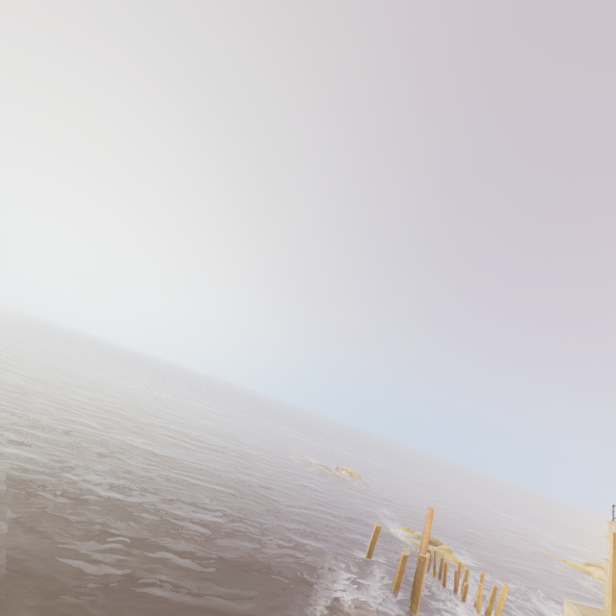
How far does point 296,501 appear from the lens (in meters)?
32.5

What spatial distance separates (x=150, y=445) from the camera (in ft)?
113

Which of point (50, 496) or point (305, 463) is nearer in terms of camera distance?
point (50, 496)

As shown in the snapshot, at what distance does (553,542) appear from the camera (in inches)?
2569

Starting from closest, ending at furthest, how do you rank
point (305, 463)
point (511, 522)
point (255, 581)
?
1. point (255, 581)
2. point (305, 463)
3. point (511, 522)

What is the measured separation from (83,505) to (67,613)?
27.7 ft

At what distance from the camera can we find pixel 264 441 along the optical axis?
213ft

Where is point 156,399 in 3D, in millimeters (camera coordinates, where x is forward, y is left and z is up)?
(70062, 34484, -20909)

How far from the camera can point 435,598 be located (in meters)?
21.9

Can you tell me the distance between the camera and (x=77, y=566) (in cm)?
1337

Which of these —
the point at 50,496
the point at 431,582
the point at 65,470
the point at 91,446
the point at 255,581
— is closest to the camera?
the point at 255,581

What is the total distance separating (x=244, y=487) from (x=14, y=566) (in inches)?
840

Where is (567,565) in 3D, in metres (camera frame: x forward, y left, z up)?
(43.16, -36.35, -36.08)

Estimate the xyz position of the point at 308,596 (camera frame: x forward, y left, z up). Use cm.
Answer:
(1642, -3, -1537)

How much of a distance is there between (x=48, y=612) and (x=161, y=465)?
19544 millimetres

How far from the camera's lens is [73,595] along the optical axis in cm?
1188

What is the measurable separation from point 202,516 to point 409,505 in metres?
41.7

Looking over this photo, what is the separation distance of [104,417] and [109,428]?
5458mm

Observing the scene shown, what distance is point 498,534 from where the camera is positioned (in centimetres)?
5259

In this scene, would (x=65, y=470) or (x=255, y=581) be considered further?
(x=65, y=470)

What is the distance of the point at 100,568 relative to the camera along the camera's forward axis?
13719mm

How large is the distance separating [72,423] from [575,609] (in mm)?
43620

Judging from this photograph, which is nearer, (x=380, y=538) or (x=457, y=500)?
(x=380, y=538)
